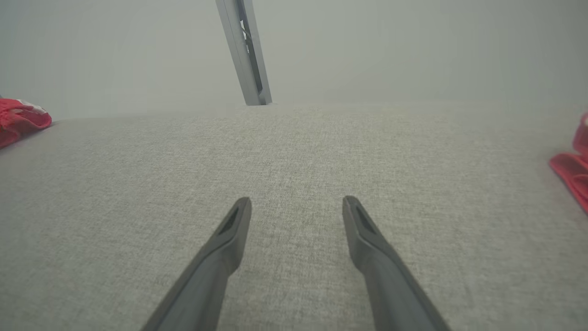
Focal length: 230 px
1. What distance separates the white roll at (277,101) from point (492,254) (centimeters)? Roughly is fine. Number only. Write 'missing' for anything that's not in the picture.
missing
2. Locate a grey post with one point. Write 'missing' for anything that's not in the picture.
(245,51)
